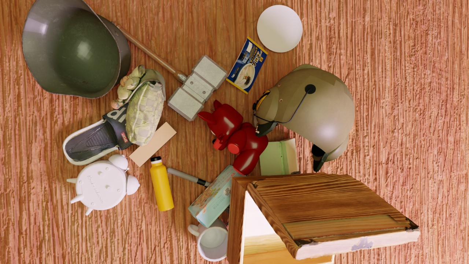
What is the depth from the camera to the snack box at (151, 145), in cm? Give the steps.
Edges: (134, 162), (171, 127)
Real span across the view ≈ 13.5 cm
Span in pixels = √((171 - 134)² + (162 - 127)²) = 51 px
Focal length ≈ 340 px
Distance from the camera = focal length × real span / span in pixels = 340 × 13.5 / 51 = 90.0 cm
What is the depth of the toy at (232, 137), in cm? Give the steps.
Edges: (199, 112), (254, 167)
Real span across the view ≈ 20.7 cm
Span in pixels = √((254 - 199)² + (167 - 112)²) = 78 px
Distance from the camera = focal length × real span / span in pixels = 340 × 20.7 / 78 = 90.2 cm
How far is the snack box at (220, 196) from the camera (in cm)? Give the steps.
Edges: (239, 173), (197, 220)
Real span across the view ≈ 17.1 cm
Span in pixels = √((239 - 197)² + (220 - 173)²) = 63 px
Distance from the camera = focal length × real span / span in pixels = 340 × 17.1 / 63 = 92.3 cm
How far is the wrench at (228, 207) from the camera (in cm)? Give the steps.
Edges: (226, 224), (300, 171)
Real span across the view ≈ 25.2 cm
Span in pixels = √((300 - 226)² + (224 - 171)²) = 91 px
Distance from the camera = focal length × real span / span in pixels = 340 × 25.2 / 91 = 94.2 cm
